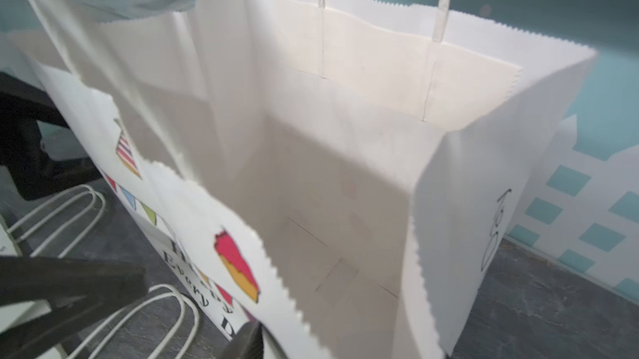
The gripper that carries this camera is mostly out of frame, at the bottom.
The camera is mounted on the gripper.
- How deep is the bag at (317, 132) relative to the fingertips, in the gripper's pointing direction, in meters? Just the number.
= 0.159
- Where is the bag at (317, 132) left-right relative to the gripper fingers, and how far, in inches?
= 0.6 to the left
